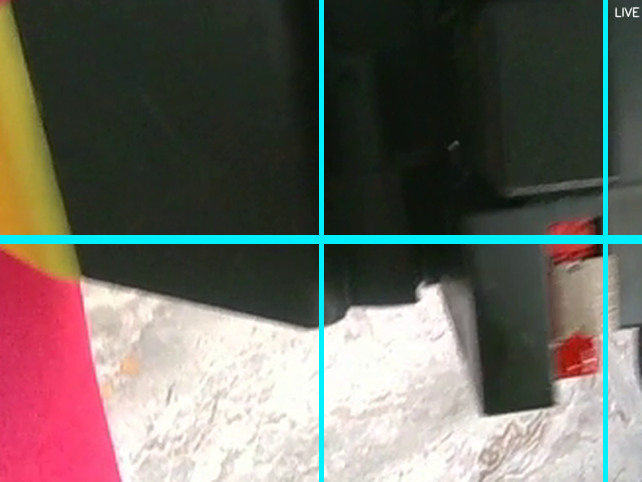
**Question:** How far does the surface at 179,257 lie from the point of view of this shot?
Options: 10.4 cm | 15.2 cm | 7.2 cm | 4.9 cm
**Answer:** 10.4 cm

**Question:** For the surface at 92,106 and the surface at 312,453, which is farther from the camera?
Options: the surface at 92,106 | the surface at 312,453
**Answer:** the surface at 312,453

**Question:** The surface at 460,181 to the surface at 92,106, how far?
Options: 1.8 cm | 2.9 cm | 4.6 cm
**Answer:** 4.6 cm

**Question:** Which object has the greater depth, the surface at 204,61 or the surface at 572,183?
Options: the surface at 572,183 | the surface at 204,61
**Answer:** the surface at 204,61

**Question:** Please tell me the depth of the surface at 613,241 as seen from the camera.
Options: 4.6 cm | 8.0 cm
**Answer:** 8.0 cm

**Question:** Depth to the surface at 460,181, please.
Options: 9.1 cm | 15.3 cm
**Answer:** 9.1 cm

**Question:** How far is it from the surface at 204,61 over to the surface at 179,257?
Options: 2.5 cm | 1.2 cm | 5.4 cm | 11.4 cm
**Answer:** 2.5 cm

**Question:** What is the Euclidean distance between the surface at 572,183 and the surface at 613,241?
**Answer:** 1.1 cm

